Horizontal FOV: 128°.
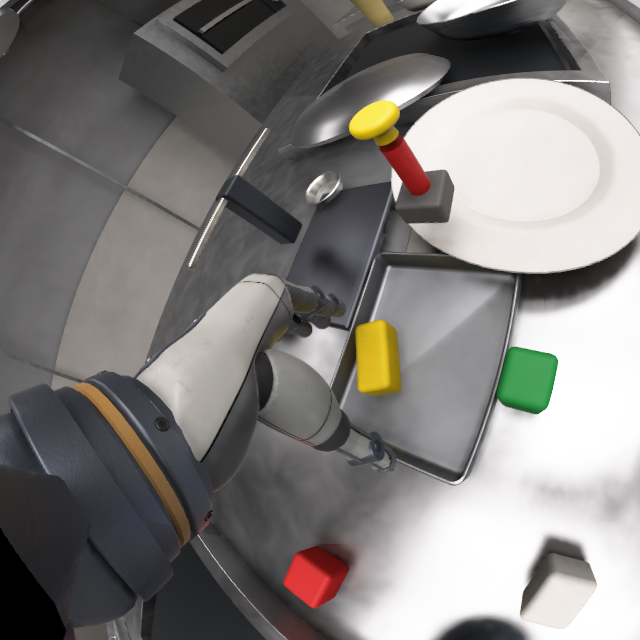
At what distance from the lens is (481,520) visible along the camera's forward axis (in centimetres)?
13.9

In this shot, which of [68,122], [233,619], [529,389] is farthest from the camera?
[68,122]

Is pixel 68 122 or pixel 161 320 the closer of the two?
pixel 161 320

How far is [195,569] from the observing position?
280mm

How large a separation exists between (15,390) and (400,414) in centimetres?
284.9

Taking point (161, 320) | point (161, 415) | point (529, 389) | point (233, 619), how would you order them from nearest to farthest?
point (161, 415), point (529, 389), point (233, 619), point (161, 320)

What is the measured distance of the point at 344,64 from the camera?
0.519 m

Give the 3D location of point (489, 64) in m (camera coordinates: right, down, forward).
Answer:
(0.253, -0.382, 0.248)

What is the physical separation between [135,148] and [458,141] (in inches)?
105.23

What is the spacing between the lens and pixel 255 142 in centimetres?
26.0

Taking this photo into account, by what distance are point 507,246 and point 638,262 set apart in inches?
4.66

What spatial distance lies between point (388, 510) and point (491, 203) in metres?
0.261

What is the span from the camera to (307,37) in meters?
1.733

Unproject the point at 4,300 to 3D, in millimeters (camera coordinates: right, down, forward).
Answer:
(-2449, -151, 1226)

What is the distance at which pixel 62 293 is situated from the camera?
1.613m

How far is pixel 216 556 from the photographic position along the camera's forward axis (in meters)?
0.236

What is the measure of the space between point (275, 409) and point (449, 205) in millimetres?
160

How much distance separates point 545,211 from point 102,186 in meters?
2.682

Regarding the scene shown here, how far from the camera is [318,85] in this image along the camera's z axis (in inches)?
24.90

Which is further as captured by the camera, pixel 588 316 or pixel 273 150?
pixel 273 150

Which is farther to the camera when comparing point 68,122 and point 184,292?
point 68,122

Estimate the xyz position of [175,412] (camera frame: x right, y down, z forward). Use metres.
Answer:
(-0.038, 0.024, 0.066)

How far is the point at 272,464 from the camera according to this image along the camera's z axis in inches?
10.84
